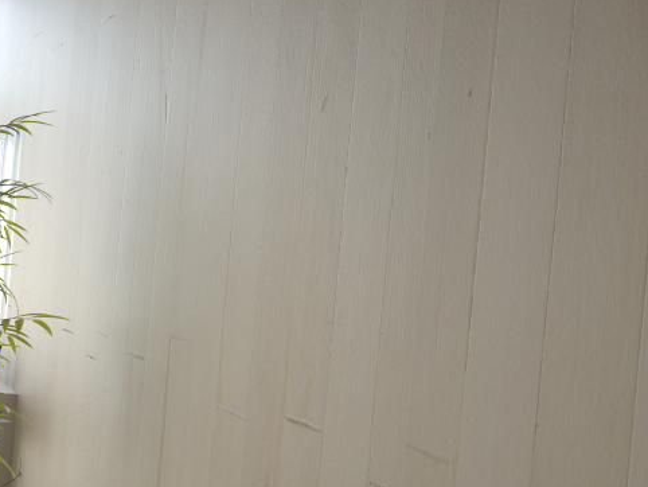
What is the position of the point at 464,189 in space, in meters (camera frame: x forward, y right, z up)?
(1.72, 0.20, 0.08)

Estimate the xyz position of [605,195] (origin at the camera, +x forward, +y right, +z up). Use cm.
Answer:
(143, 34, 6)

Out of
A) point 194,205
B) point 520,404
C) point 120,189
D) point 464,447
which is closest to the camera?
point 520,404

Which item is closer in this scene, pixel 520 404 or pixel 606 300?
pixel 606 300

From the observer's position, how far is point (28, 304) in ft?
14.8

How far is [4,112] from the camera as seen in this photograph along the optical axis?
533cm

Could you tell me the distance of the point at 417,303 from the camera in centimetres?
182

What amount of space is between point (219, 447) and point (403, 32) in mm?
1041

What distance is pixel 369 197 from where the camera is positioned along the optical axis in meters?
2.00

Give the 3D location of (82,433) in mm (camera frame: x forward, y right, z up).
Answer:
(3608, -734, -579)

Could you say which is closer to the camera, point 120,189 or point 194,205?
point 194,205

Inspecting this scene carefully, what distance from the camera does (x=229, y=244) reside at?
102 inches

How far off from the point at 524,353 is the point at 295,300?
0.76 metres

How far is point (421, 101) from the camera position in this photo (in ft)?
6.12

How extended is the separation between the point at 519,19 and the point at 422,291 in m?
0.43

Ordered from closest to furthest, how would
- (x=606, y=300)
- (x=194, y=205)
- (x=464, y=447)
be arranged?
(x=606, y=300) → (x=464, y=447) → (x=194, y=205)

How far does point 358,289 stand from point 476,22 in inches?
20.0

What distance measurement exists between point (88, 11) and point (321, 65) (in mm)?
1996

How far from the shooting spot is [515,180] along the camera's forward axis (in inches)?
63.3

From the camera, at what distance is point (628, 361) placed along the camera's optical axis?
1.36 metres

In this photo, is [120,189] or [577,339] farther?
[120,189]

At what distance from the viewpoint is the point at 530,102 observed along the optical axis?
62.7 inches

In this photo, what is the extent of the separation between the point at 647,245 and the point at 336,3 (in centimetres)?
100
